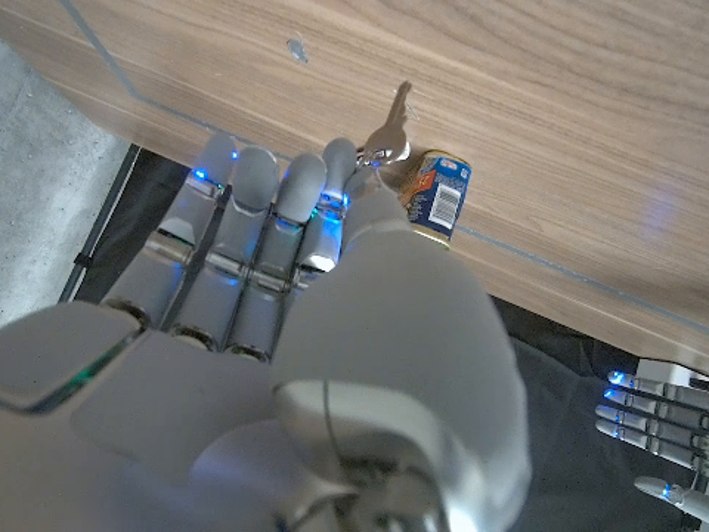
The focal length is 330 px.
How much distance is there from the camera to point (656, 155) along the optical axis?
10.80 inches

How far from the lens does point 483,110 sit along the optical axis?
282 mm

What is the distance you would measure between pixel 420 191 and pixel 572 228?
186 mm

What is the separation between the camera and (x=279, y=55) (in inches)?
11.43

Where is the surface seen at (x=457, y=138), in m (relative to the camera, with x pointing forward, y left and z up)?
(0.322, -0.091, 0.108)

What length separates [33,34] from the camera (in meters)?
0.386

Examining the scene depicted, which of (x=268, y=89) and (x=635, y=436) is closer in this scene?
(x=268, y=89)

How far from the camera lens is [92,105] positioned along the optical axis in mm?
552

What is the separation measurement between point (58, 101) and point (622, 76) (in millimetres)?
815

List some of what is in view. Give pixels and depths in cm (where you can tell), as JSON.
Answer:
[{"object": "silver key", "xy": [396, 124]}, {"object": "small medicine bottle", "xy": [437, 194], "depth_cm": 33.9}]

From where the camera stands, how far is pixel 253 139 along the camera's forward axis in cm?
46.1

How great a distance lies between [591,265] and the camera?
1.560 feet

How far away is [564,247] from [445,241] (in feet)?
0.683

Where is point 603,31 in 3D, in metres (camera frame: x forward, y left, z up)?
(0.204, -0.132, 0.117)

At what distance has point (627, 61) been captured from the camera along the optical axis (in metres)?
0.216

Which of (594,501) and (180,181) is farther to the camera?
(594,501)

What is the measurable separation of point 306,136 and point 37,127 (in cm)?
54.3

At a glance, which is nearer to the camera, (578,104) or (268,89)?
(578,104)
